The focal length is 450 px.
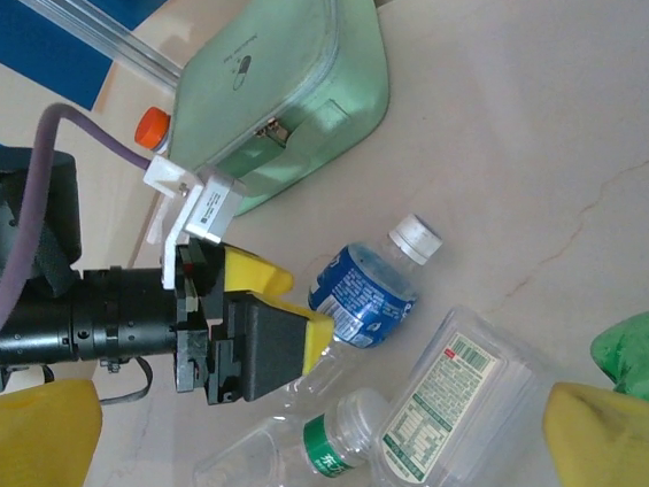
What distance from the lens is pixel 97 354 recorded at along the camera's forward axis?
0.253 meters

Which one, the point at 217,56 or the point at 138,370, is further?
the point at 138,370

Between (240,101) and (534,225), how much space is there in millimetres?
294

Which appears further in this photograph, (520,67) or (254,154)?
(254,154)

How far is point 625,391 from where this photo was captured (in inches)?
7.12

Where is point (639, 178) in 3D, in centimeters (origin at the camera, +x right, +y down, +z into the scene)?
(17.6, -3.6, 25.3)

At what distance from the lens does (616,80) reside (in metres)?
0.282

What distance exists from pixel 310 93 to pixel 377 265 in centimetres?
16.3

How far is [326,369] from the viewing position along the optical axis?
14.03 inches

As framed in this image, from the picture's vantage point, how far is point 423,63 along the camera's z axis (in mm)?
410

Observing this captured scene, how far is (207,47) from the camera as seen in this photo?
539 millimetres

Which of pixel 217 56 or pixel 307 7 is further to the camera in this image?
pixel 217 56

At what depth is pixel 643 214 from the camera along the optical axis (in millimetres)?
245

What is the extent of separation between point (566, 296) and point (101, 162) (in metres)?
0.702

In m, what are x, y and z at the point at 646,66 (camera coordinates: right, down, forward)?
(0.194, -0.107, 0.273)

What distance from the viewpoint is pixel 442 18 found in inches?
16.28

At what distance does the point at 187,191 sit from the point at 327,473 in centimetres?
19.1

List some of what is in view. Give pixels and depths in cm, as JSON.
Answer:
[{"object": "green bottle", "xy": [640, 358], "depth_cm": 18.0}]
